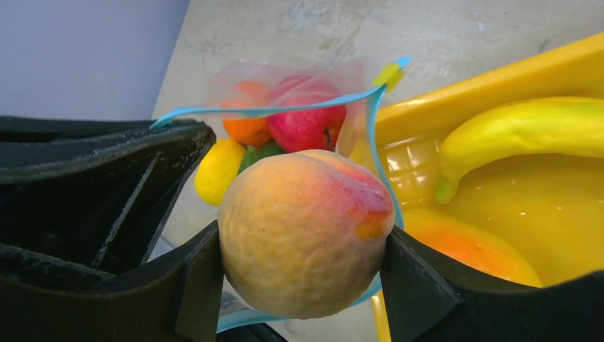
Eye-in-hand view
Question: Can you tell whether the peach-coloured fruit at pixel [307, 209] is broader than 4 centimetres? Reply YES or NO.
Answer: YES

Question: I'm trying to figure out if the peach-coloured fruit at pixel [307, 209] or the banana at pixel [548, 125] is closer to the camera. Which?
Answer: the peach-coloured fruit

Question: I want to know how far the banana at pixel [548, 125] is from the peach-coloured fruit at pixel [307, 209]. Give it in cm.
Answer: Roughly 17.8 centimetres.

